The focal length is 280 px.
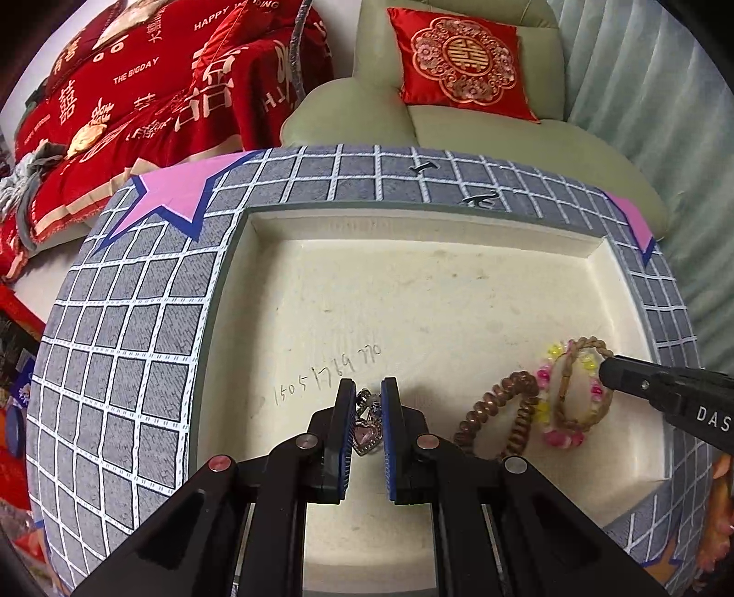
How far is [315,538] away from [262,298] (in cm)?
14.4

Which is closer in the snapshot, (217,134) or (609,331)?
(609,331)

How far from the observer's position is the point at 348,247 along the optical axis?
0.626ft

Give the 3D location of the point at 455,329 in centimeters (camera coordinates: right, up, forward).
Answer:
(5.1, -0.9, 16.5)

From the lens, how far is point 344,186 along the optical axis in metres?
0.227

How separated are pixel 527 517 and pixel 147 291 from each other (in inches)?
10.03

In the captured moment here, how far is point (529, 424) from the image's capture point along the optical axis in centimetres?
12.9

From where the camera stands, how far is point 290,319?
16.4 cm

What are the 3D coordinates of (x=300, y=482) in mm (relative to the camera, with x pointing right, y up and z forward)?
(-17, -42, 59)

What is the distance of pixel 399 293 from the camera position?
175 mm

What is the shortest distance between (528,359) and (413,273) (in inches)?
3.68

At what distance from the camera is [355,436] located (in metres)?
0.129

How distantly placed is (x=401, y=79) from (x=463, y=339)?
82.3 centimetres

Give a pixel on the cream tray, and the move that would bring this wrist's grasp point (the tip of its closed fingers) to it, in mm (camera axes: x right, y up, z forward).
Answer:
(458, 294), offset (57, 47, 46)

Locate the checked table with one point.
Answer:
(114, 331)

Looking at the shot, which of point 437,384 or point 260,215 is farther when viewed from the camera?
point 260,215

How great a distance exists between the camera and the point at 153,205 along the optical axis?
221 mm

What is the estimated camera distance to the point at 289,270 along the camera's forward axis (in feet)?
0.591

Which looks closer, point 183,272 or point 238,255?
point 238,255

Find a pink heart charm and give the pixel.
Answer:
[365,434]
